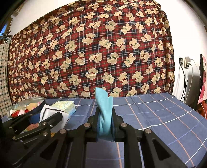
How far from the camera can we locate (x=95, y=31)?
36.7 centimetres

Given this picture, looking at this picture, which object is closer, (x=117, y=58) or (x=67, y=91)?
(x=117, y=58)

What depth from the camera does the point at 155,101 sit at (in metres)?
0.38

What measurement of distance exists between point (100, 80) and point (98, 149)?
373 mm

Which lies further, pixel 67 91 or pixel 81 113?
pixel 67 91

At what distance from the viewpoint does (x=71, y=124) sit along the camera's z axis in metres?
0.26

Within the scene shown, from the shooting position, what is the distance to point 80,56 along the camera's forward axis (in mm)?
413

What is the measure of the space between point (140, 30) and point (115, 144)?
0.61m

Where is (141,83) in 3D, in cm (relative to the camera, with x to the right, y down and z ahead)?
(23.9, -3.8, 47.9)

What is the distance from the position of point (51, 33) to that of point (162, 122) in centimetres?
80.4

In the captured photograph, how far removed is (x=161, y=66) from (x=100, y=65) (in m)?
0.42

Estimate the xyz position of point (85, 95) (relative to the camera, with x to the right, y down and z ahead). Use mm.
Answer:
(-119, 44, 504)

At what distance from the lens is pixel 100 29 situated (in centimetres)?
36.2

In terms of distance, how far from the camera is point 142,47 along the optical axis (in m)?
0.41

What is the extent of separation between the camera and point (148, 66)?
0.44 m

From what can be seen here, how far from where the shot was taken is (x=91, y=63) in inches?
17.07

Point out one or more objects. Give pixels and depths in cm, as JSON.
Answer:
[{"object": "blue cloth", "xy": [104, 107], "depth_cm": 10.0}]

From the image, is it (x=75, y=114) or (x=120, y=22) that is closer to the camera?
(x=75, y=114)
